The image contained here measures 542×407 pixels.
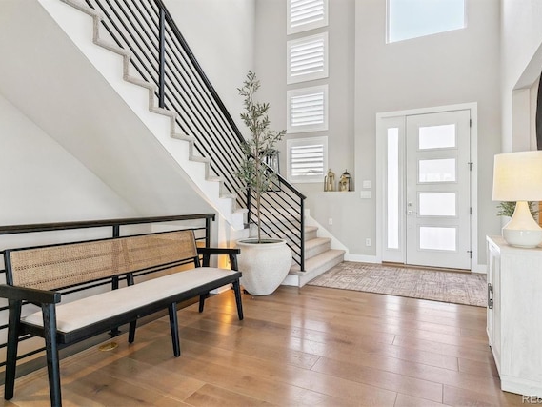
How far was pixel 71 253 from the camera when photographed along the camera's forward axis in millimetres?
2323

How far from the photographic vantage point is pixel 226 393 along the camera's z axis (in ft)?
6.07

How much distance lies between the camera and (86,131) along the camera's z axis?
3.03 m

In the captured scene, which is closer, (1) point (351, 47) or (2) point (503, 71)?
(2) point (503, 71)

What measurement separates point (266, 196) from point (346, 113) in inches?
80.0

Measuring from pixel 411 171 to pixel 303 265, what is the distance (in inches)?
93.5

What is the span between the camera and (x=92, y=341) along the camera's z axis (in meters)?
2.58

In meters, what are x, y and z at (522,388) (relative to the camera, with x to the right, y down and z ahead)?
(1.41, 1.03, 1.79)

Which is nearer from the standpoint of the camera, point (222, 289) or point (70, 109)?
point (70, 109)

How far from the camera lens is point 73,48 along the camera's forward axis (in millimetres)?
2258

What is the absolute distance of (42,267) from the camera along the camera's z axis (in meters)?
2.14

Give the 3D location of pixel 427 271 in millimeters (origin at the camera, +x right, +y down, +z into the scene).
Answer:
(2293, 992, 4732)

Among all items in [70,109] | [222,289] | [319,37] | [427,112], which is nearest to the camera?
[70,109]

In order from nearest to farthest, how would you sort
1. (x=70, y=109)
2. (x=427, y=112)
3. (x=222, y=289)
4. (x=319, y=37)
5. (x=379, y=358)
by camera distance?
(x=379, y=358), (x=70, y=109), (x=222, y=289), (x=427, y=112), (x=319, y=37)

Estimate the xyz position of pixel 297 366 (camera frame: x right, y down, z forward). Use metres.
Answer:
(0.18, 1.06, 2.13)

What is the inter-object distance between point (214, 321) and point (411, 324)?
5.70 ft

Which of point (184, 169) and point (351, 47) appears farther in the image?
point (351, 47)

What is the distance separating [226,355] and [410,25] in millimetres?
5417

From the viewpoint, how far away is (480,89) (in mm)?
4620

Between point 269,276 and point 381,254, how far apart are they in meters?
2.45

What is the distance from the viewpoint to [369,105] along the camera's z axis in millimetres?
5355

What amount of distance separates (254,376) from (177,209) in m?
2.39

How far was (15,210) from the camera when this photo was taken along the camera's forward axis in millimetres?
3035
